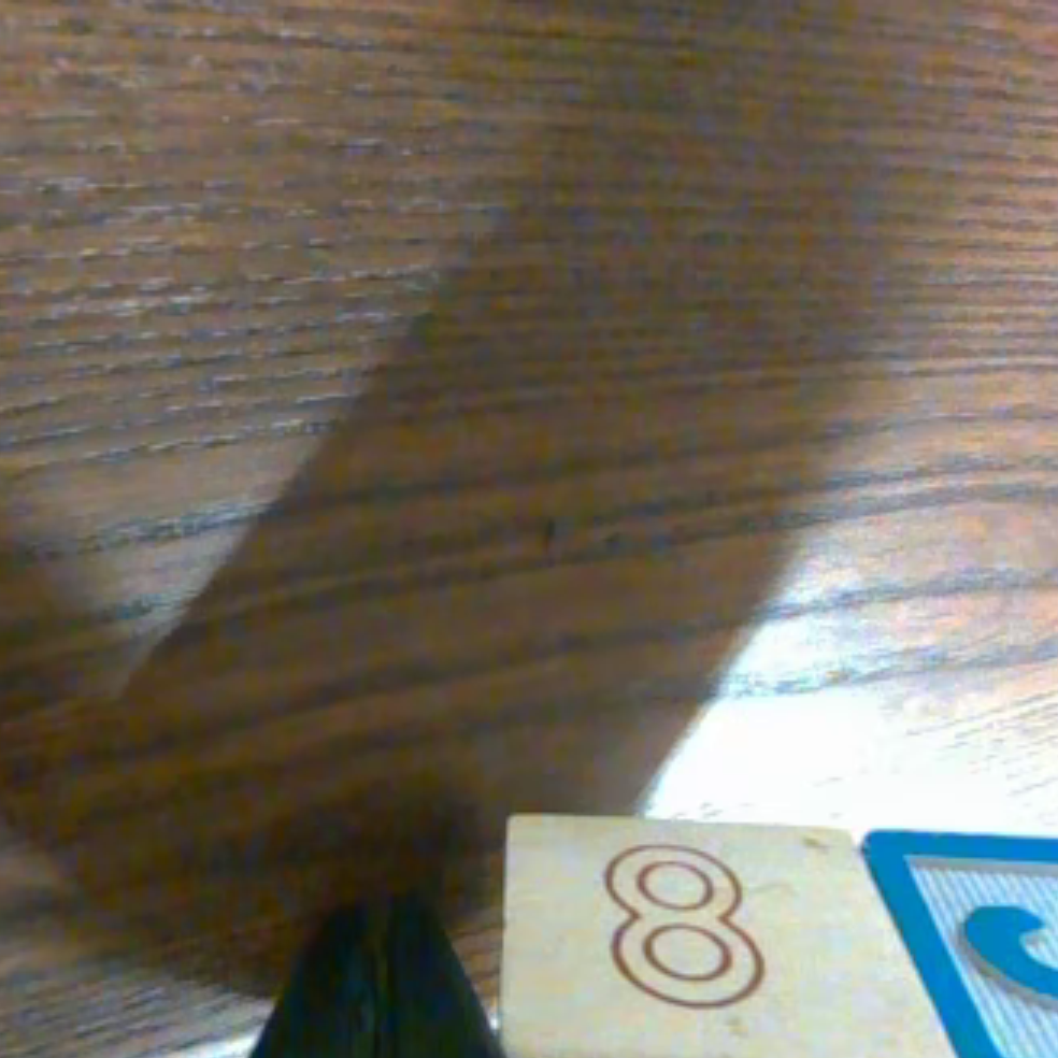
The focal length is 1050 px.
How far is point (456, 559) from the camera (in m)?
0.092
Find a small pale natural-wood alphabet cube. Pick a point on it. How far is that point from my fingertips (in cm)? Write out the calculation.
Where the fingertips would meet: pixel (379, 953), depth: about 9.5 cm
Small pale natural-wood alphabet cube: pixel (720, 1027), depth: about 7.5 cm
Ahead = object depth - fingertip depth = 7.5 - 9.5 = -2.0 cm
Right of the fingertips: about 2.5 cm
Down from the fingertips: about -0.2 cm
Straight-line distance = sqrt(ahead^2 + right^2 + down^2) = sqrt((-2.0)^2 + 2.5^2 + (-0.2)^2) = 3.2 cm
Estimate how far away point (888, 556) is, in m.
0.120
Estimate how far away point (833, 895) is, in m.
0.087
